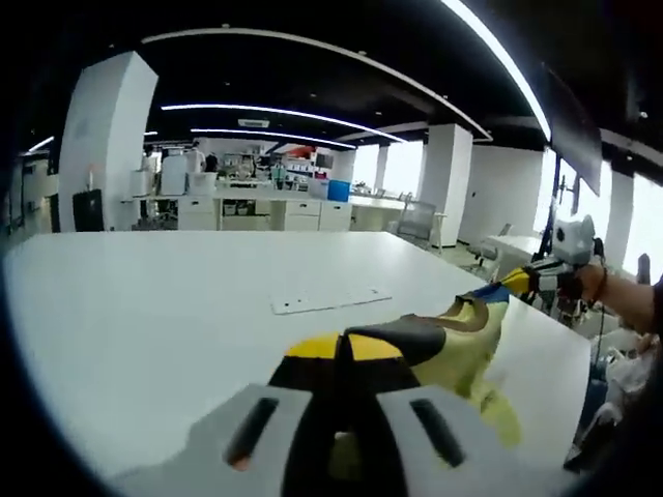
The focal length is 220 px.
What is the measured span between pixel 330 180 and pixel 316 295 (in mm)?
2383

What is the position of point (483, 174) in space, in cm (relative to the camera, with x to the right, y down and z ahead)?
(327.9, -159.4, 406.8)

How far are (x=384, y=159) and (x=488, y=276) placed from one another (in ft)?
14.668

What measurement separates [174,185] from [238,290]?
1.997 meters

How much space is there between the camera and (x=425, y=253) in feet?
3.140

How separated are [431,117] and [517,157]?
6.964 ft

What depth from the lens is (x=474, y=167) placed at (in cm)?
423.5

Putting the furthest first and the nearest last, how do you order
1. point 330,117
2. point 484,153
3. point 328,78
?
point 330,117, point 484,153, point 328,78

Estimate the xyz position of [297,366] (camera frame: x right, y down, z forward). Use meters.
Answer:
(-0.018, 0.052, 0.081)

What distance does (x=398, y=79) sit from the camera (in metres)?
2.657

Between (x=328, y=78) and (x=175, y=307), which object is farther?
(x=328, y=78)

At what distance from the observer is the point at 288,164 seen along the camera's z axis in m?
5.390

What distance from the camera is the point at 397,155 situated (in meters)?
5.753

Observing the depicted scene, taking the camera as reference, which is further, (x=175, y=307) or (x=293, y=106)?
(x=293, y=106)

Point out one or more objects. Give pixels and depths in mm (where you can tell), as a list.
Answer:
- white table (135, 311)
- yellow-green garment (456, 357)
- flat white strip (332, 300): 488 mm

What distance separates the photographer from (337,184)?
269.5 centimetres

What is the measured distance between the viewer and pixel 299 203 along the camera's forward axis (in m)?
2.365

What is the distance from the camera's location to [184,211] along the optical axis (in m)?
1.762
